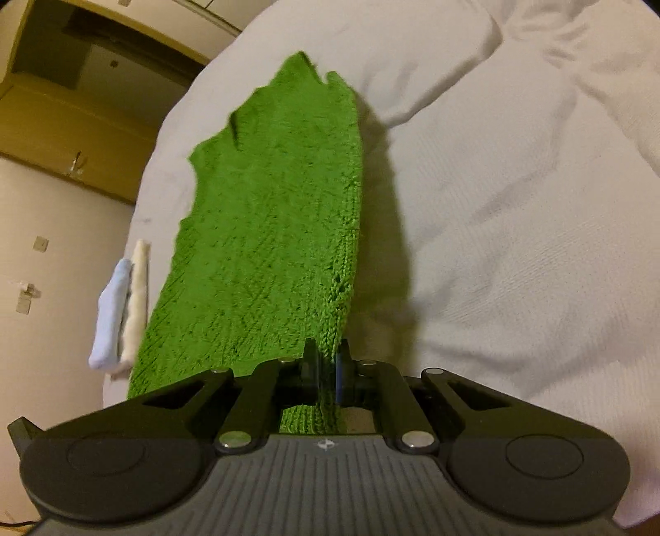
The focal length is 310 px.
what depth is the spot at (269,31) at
~23.4 in.
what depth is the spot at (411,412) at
~2.6 in.
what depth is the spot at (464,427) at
~2.3 in.
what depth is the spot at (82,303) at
~53.7 in.
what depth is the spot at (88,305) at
~54.9 in.
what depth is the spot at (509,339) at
~6.0 in.
